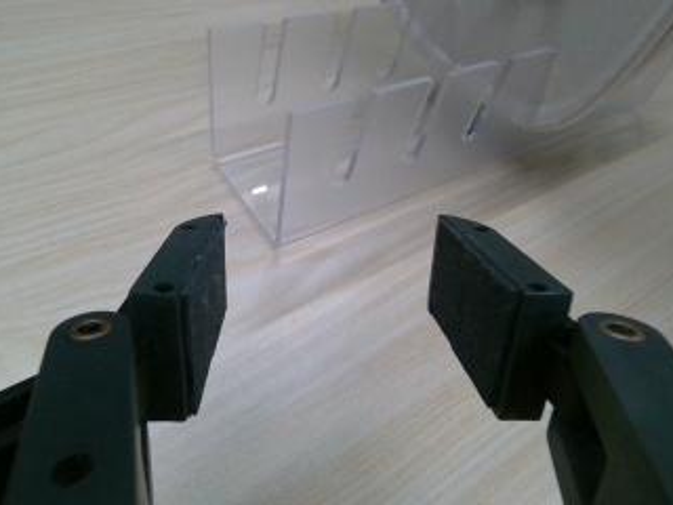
[request] For this image, determine the depth of pixel (287, 253). Say it as you would aloud.
[reply] twenty centimetres
[request] Quick one: depth of the rack located at (350, 135)? Say it as you would aloud.
[reply] seventeen centimetres
[request] Which is further into the scene, pixel (188, 369) or pixel (436, 289)?
[reply] pixel (436, 289)
[request] Give me the depth of pixel (413, 360). Say it as you would aloud.
[reply] eighteen centimetres
